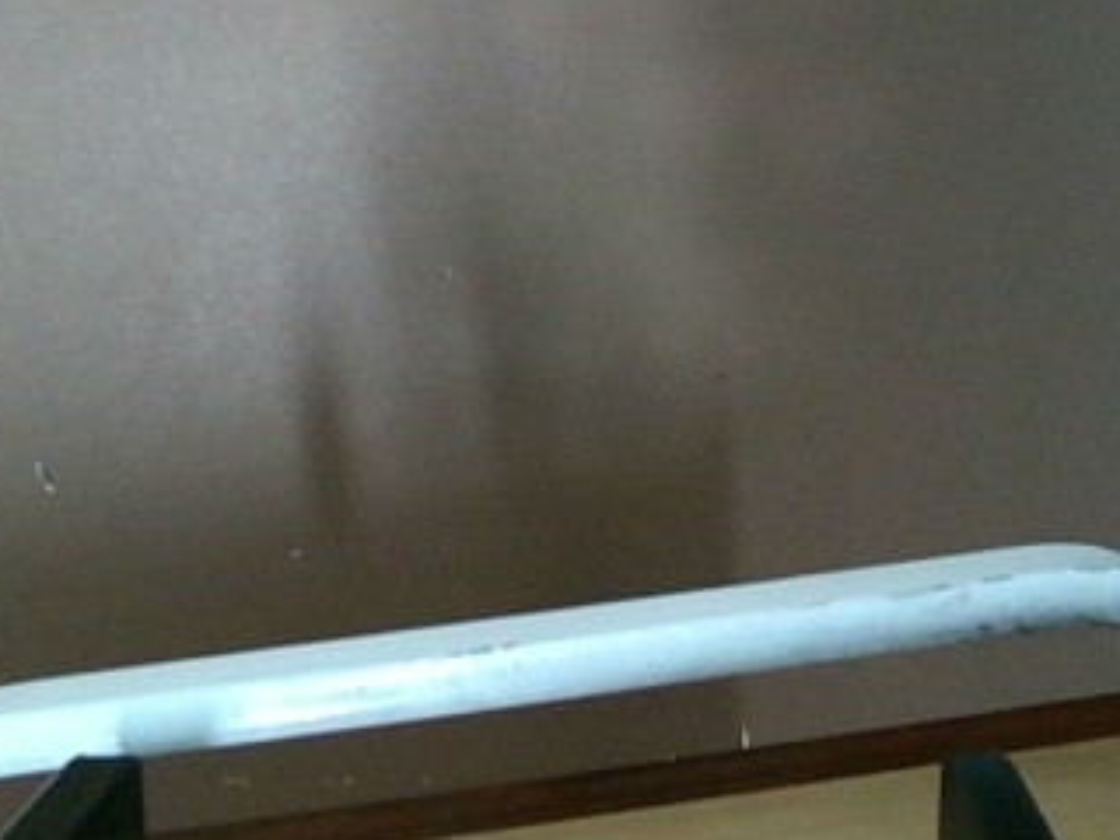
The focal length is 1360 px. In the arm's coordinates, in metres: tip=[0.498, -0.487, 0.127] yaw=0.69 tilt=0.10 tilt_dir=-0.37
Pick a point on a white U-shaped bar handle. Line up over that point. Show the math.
White U-shaped bar handle: at (547, 659)
Spot straight below the gripper: (552, 459)
Gap right in the image ~ 0.001 m
Gap up in the image ~ 0.019 m (measured in the arm's xy plane; from this camera angle, the point appears below the landing spot)
Image right, in the arm's axes = (cos(yaw), sin(yaw)) = (cos(0.69), sin(0.69)) = (0.771, 0.637)
Image up, in the arm's axes = (-sin(yaw), cos(yaw)) = (-0.637, 0.771)
Move = gap right * image right + gap up * image up = 0.001 * (0.771, 0.637) + 0.019 * (-0.637, 0.771) = (-0.011, 0.015) m
New position = tip + move = (0.498, -0.487) + (-0.011, 0.015) = (0.487, -0.472) m
Distance to move = sqrt((-0.011)**2 + 0.015**2) = 0.019 m
Lined up to begin with (within 0.02 m)? 0.019 < 0.02, so yes
